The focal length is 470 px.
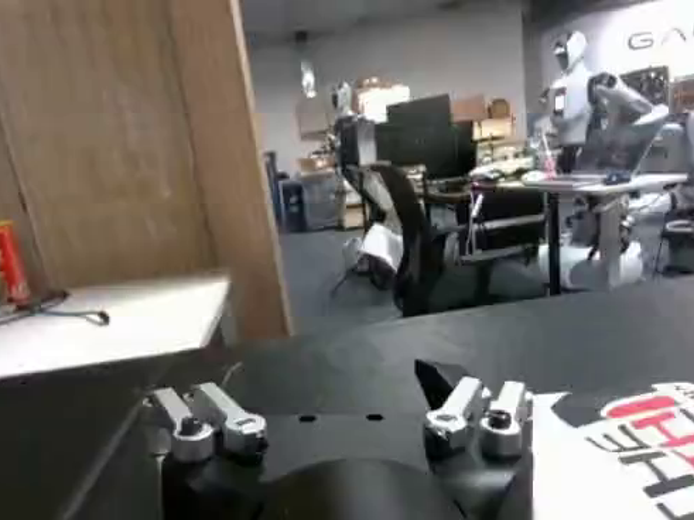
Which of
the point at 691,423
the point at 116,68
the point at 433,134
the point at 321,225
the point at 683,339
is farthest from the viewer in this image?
the point at 321,225

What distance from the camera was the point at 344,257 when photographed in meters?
4.650

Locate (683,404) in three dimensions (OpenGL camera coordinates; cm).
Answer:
(25.1, -10.9, -36.9)

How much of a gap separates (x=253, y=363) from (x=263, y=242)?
1.836ft

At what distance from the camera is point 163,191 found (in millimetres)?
1360

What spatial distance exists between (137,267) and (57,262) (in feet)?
0.800

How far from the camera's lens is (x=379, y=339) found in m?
0.634

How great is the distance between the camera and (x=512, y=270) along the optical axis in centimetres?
183.8

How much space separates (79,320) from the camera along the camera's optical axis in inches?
37.17

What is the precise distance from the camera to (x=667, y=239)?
3.184 metres

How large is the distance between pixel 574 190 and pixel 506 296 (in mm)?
459

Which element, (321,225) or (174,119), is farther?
(321,225)

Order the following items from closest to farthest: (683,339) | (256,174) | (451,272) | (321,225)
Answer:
(683,339)
(256,174)
(451,272)
(321,225)

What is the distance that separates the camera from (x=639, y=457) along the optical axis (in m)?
0.319

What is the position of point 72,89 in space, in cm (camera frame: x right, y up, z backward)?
(-77.8, 48.3, -125.8)

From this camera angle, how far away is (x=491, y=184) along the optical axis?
2.305 metres

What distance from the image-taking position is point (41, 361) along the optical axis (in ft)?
2.428

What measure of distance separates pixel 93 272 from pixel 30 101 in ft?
1.696

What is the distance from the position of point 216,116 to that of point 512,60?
608.2cm

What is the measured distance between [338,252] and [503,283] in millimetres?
3376

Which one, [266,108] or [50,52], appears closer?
[50,52]

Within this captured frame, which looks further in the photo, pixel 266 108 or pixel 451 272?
pixel 266 108

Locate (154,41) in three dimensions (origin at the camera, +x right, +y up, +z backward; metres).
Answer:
(-0.546, 0.620, -1.278)
